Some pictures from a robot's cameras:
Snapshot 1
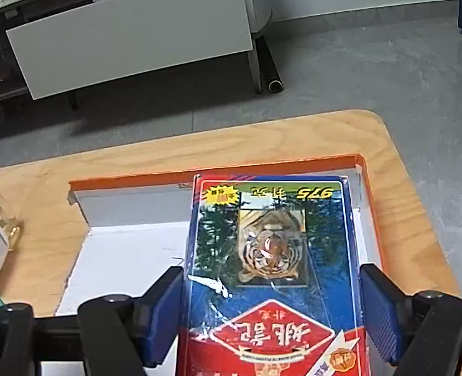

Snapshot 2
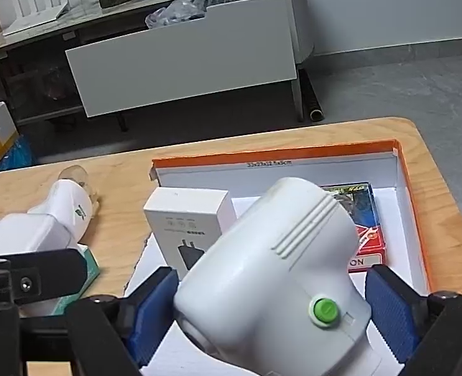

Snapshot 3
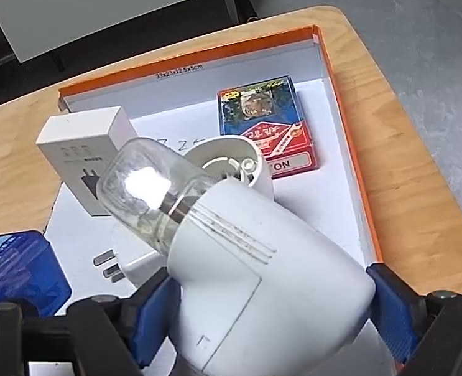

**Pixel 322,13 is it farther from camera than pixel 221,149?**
yes

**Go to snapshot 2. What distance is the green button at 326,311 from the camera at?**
11 centimetres

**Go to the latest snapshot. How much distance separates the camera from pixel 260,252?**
11 centimetres

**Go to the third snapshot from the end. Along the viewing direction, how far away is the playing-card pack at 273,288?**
12 centimetres

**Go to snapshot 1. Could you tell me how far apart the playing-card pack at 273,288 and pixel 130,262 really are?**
24 centimetres

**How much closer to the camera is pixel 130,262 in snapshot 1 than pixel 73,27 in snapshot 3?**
79 centimetres

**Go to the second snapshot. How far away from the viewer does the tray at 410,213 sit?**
33 centimetres

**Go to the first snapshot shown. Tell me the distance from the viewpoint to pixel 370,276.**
11 centimetres

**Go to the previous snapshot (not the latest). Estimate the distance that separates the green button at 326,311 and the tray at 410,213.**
24 centimetres

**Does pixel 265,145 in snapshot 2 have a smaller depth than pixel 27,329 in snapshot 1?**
no

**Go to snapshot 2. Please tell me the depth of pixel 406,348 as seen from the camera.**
9 centimetres

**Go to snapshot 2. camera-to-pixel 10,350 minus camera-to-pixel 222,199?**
-24 centimetres

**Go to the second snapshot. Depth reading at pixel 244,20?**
113 centimetres

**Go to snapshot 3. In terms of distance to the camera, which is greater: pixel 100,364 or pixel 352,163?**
pixel 352,163

